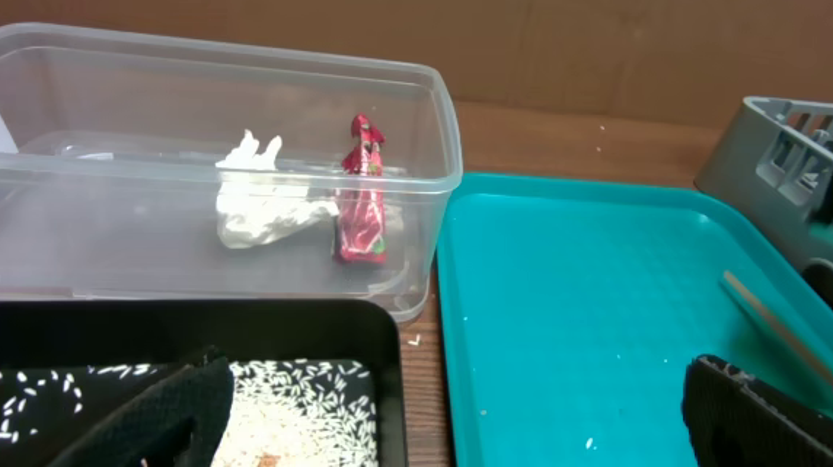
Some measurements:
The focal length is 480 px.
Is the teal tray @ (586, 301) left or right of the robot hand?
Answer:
Right.
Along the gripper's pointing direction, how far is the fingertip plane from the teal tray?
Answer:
8.2 inches.
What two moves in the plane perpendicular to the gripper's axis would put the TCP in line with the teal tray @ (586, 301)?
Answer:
Right: 3.6 inches; down: 5.6 inches.
